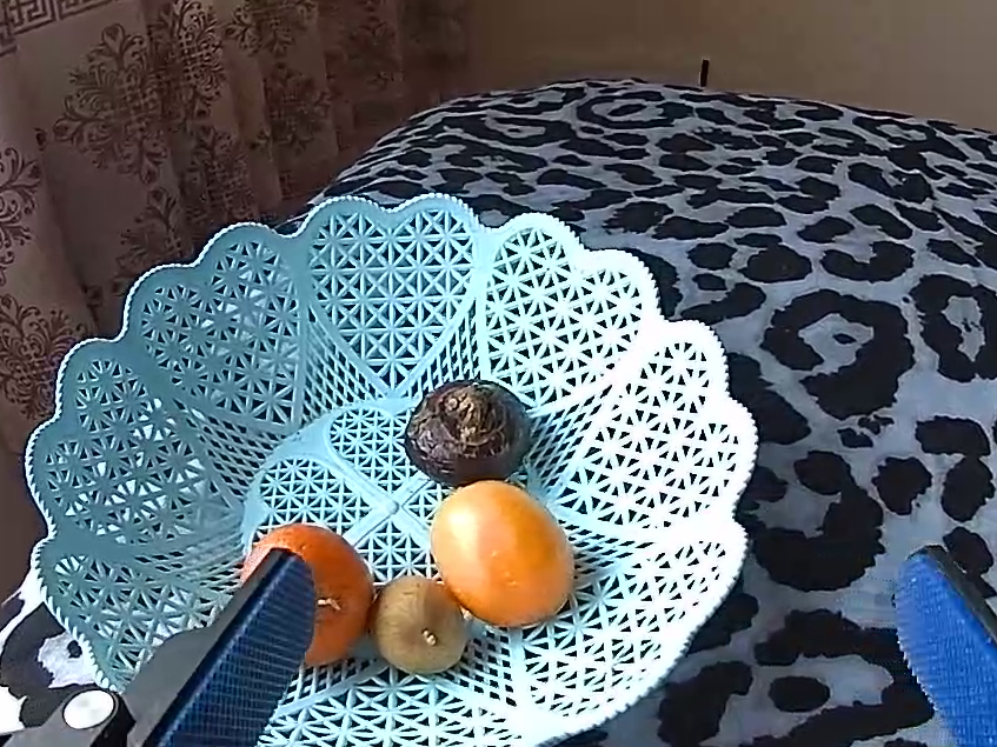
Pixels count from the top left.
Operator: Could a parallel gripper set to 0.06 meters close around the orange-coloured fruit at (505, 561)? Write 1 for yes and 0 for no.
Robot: 1
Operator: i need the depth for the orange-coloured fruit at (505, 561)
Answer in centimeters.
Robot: 19 centimeters
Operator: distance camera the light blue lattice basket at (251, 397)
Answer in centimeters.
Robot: 25 centimeters
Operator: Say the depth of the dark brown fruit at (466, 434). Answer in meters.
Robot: 0.23 meters
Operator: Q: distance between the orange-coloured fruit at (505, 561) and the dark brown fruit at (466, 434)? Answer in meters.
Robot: 0.05 meters
